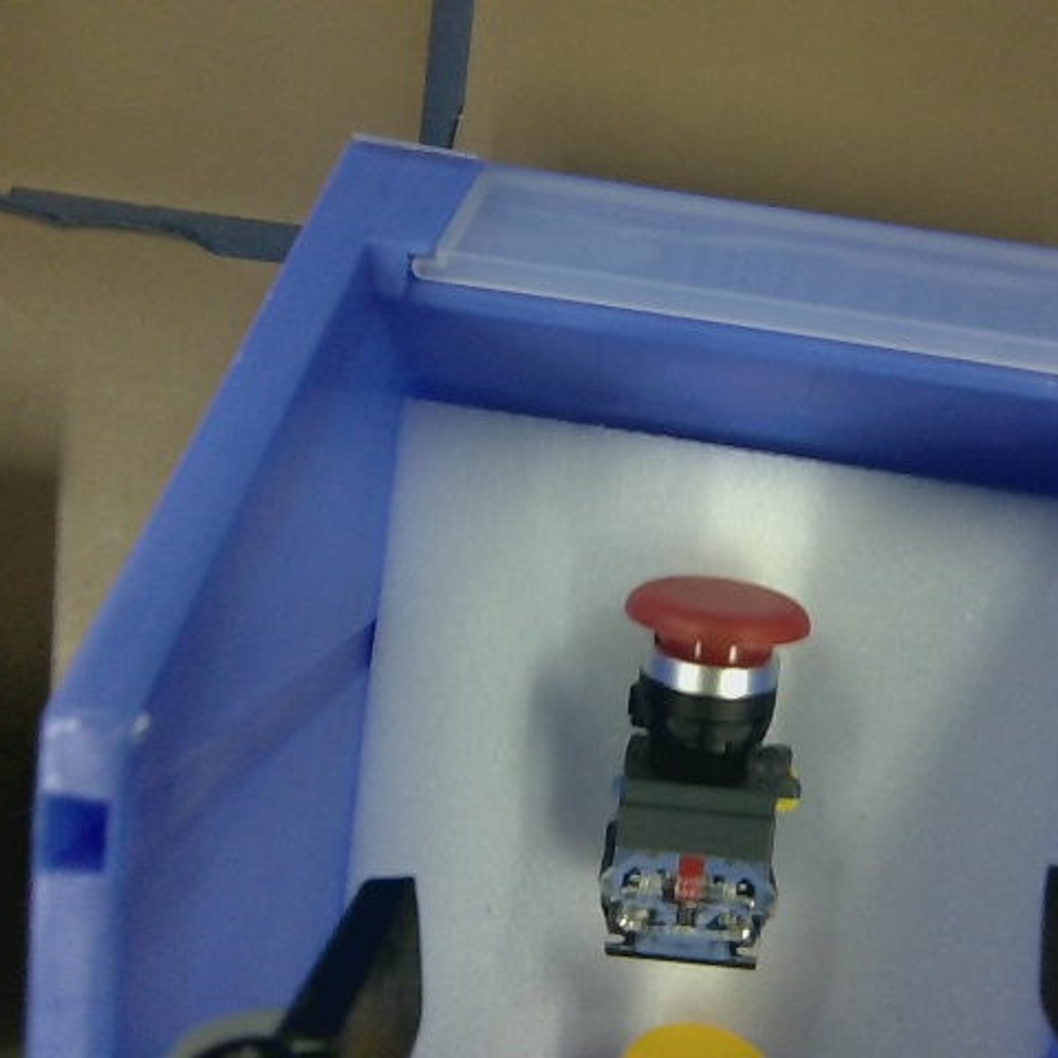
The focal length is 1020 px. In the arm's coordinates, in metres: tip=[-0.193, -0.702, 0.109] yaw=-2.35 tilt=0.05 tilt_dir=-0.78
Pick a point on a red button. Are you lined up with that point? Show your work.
Red button: at (706, 618)
Spot straight below the gripper: (711, 806)
Offset right in the image ≈ 0.000 m
Offset up in the image ≈ 0.039 m
Image right, in the arm's axes = (cos(yaw), sin(yaw)) = (cos(-2.35), sin(-2.35)) = (-0.703, -0.711)
Image up, in the arm's axes = (-sin(yaw), cos(yaw)) = (0.711, -0.703)
Move = offset right × image right + offset up × image up = 0.000 × (-0.703, -0.711) + 0.039 × (0.711, -0.703) = (0.028, -0.027) m
Target = tip + move = (-0.193, -0.702) + (0.028, -0.027) = (-0.165, -0.729) m
Distance to move = √(0.028² + (-0.027)²) = 0.039 m
Lined up (within 0.02 m)? 0.039 ≥ 0.02, so no
